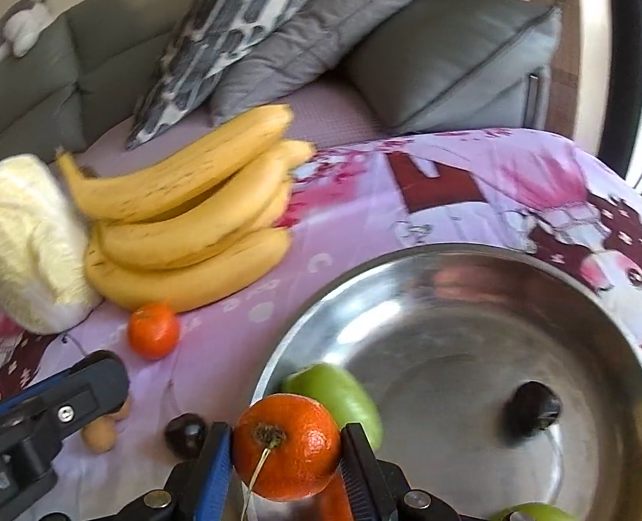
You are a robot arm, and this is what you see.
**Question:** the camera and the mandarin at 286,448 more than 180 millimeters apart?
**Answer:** No.

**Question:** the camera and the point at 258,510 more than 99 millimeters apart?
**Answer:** Yes.

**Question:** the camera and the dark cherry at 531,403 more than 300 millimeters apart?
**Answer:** No.

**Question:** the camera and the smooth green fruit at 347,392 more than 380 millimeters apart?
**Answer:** No.

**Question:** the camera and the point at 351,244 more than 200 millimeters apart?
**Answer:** Yes.

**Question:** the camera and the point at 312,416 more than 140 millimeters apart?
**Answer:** No.

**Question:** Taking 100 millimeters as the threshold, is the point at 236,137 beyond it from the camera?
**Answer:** Yes.

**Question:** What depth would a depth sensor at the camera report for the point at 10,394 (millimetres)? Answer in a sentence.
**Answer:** Measured from the camera, the point at 10,394 is 227 millimeters away.

